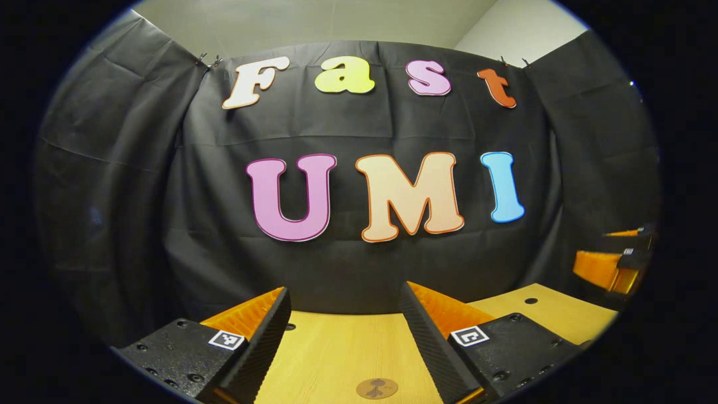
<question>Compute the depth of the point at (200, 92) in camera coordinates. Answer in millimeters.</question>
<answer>696 millimeters.</answer>
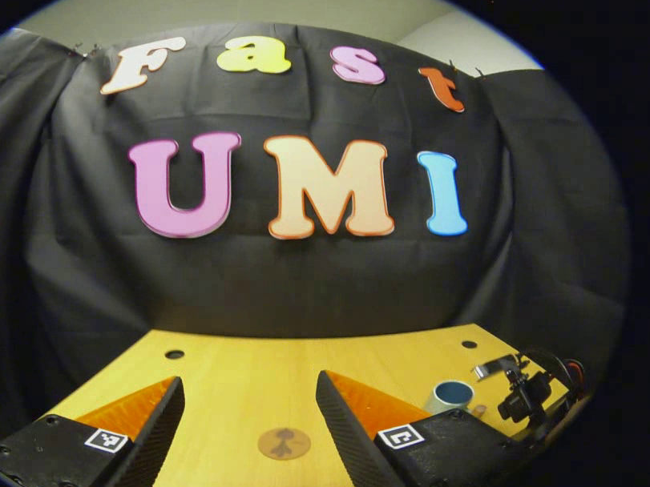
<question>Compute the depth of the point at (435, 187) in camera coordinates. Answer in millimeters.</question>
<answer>757 millimeters.</answer>
